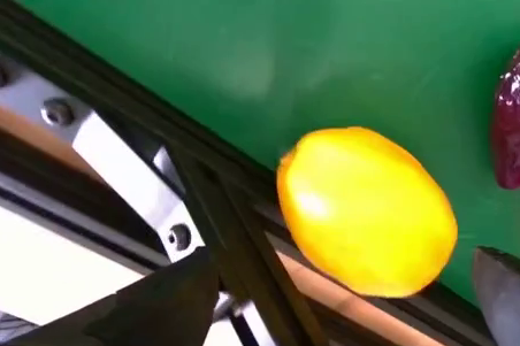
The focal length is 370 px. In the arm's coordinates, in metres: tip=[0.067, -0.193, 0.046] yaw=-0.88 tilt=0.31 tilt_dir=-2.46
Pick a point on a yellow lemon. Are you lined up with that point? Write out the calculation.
Yellow lemon: pixel (367, 209)
Spot straight below the gripper: (345, 234)
Offset right in the picture ≈ 0.007 m
Offset up in the picture ≈ 0.007 m
Picture right, in the arm's axes = (cos(yaw), sin(yaw)) = (cos(-0.88), sin(-0.88)) = (0.637, -0.771)
Picture up, in the arm's axes = (-sin(yaw), cos(yaw)) = (0.771, 0.637)
Move = offset right × picture right + offset up × picture up = 0.007 × (0.637, -0.771) + 0.007 × (0.771, 0.637) = (0.010, -0.001) m
Target = tip + move = (0.067, -0.193) + (0.010, -0.001) = (0.077, -0.194) m
Length of the move = √(0.010² + (-0.001)²) = 0.010 m
Lined up (within 0.02 m)? 0.010 < 0.02, so yes
